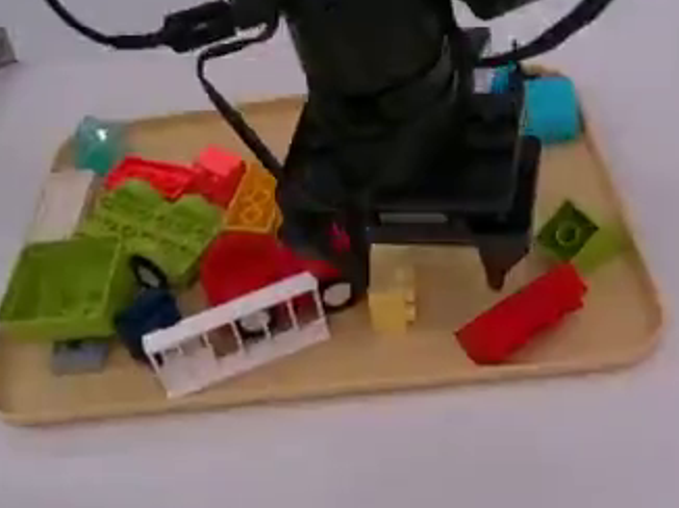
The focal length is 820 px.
What would you say the width of the green box at pixel (69, 286) is, in m?
0.074

how far apart the wooden tray at pixel (615, 332) and the green box at pixel (69, 286)
Measure in m.
0.314

